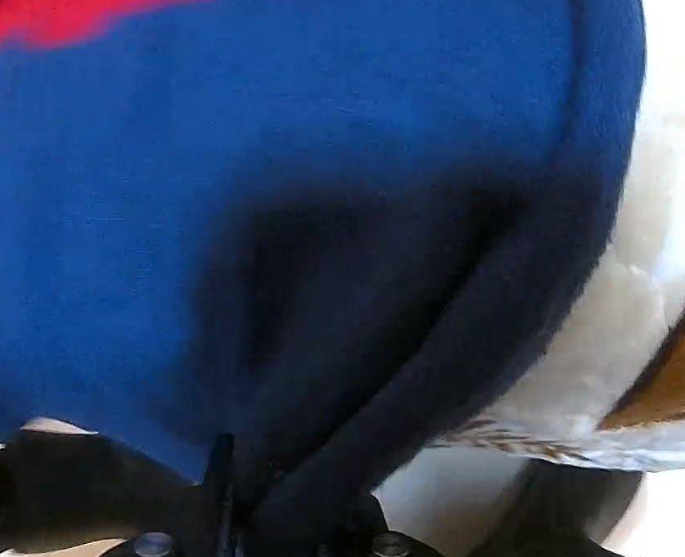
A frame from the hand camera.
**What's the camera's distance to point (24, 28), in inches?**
Maybe 6.3 in.

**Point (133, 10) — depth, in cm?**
Somewhere near 13.1 cm.

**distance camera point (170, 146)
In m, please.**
Roughly 0.117 m.

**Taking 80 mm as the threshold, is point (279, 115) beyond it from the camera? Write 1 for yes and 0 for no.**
1

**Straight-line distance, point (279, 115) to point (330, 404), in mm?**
Best guess: 62 mm.

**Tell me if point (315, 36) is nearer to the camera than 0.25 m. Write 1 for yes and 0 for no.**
1

